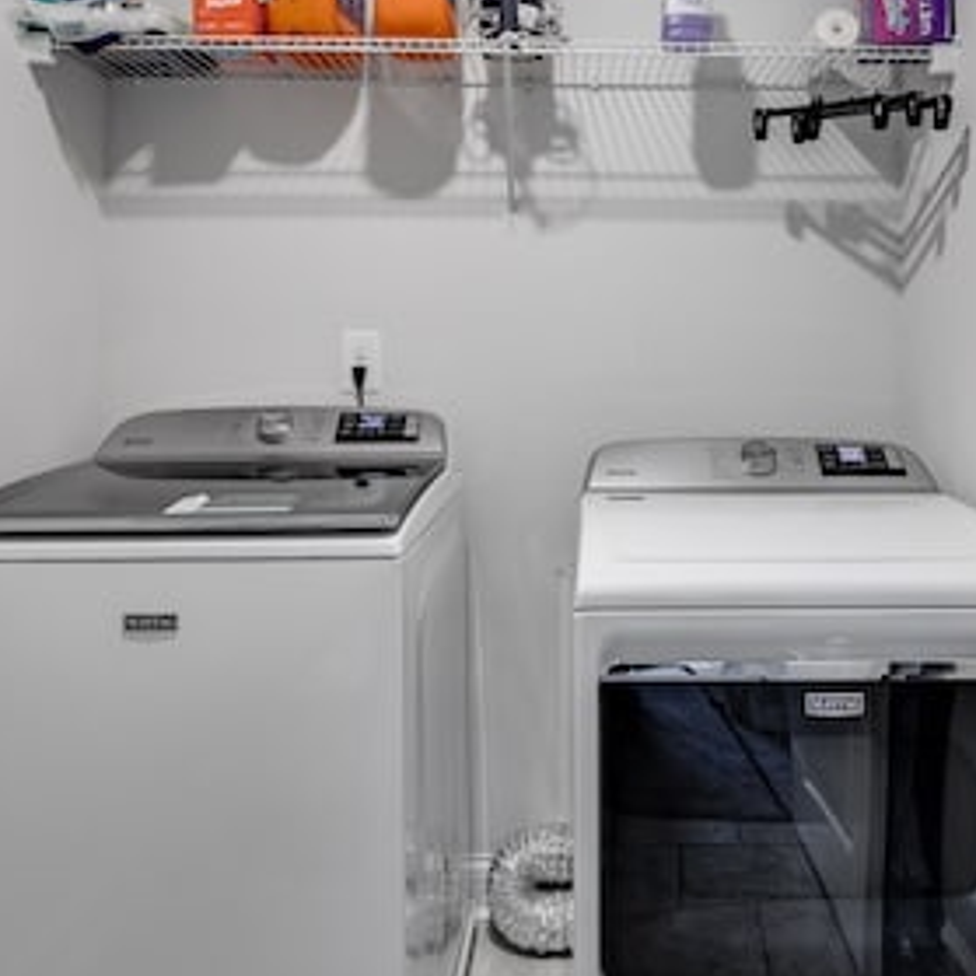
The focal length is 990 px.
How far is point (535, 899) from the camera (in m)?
2.11
